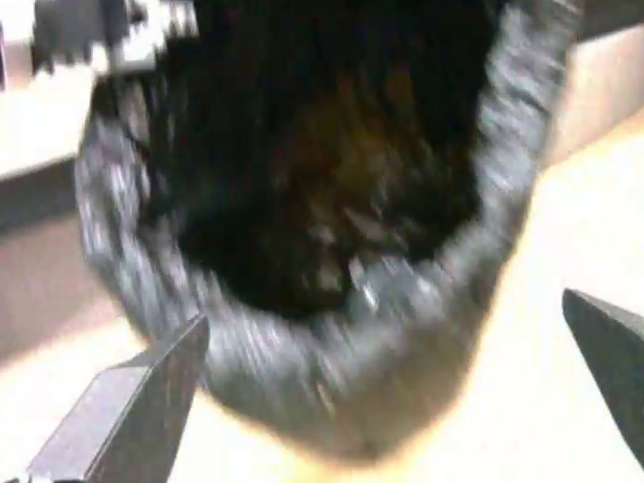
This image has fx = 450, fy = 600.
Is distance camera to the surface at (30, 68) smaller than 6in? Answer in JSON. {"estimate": false}
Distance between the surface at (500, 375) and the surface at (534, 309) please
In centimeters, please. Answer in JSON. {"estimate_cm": 12.4}
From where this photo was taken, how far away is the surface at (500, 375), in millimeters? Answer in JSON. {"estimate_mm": 542}
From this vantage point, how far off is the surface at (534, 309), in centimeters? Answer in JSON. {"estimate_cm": 61.9}
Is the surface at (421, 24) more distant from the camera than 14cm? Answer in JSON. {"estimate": true}
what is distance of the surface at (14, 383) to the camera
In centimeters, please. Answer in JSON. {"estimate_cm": 71.0}
